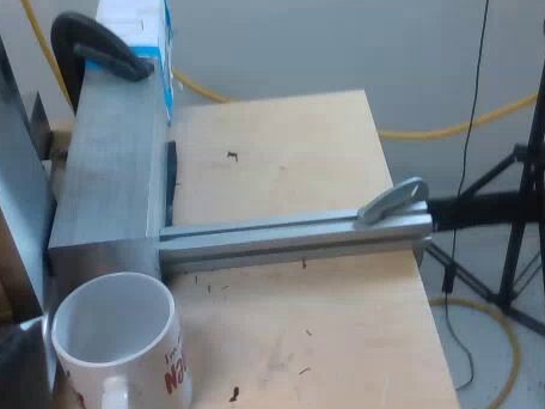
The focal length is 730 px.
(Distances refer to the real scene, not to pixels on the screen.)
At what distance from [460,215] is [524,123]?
30.2cm

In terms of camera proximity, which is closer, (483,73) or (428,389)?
(428,389)

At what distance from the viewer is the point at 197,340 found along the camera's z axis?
0.593 meters

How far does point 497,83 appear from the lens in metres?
1.509

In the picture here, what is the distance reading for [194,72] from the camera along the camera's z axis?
1453mm

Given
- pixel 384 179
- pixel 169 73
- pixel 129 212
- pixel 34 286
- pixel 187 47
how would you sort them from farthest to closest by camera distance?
pixel 187 47 → pixel 169 73 → pixel 384 179 → pixel 129 212 → pixel 34 286

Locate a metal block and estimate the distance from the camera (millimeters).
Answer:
[106,168], 645 millimeters

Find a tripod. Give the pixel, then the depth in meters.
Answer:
(538, 158), 1.310 meters

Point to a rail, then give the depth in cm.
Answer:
[293,232], 63.8 cm

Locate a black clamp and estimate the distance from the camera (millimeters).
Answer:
(97, 43), 777 millimeters

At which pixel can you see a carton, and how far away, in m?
[139,18], 0.867 m

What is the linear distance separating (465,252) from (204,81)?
768mm

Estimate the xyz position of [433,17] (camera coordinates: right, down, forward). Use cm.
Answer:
(30.8, -35.9, 139.7)

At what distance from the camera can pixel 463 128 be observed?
1.561 m

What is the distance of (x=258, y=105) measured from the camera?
0.857 m

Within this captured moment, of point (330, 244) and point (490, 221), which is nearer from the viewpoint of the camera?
point (330, 244)

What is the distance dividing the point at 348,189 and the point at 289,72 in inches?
30.52

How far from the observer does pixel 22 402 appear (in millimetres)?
97

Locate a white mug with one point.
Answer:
(118, 354)

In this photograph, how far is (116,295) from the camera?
1.721ft

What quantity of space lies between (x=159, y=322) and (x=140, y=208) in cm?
11.7

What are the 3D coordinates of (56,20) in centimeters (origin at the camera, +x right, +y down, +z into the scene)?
(-23.5, -20.0, 80.0)

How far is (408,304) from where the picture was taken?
0.606 meters
